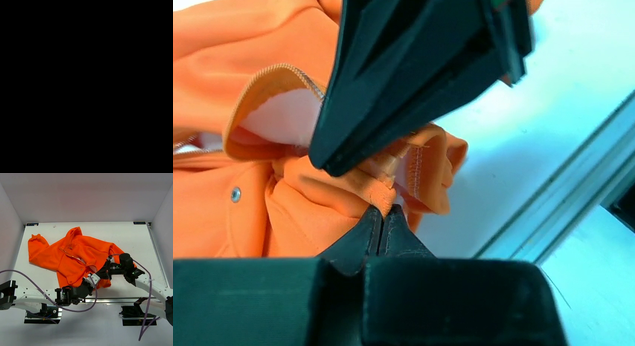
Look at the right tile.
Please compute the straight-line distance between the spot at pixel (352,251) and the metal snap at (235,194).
21.3 centimetres
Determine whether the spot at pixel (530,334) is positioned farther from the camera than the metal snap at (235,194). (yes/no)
no
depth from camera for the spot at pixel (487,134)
32.8 centimetres
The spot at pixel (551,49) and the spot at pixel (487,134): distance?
15.1 centimetres
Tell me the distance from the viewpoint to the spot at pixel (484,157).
31.8 centimetres
